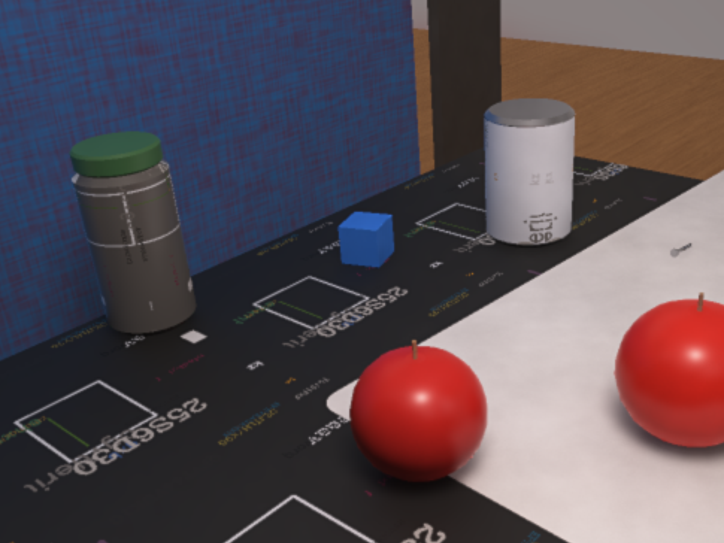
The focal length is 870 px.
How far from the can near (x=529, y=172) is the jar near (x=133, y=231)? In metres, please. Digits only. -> 0.310
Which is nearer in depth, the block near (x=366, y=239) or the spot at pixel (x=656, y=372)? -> spot at pixel (x=656, y=372)
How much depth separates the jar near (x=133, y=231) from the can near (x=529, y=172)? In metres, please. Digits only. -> 0.095
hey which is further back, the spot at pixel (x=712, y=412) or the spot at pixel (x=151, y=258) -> spot at pixel (x=151, y=258)
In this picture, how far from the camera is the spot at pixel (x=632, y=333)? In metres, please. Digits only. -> 0.467
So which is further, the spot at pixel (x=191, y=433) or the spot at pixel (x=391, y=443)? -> spot at pixel (x=191, y=433)
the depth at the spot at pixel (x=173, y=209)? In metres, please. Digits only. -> 0.626
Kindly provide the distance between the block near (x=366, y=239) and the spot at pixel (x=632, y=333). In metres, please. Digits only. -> 0.290
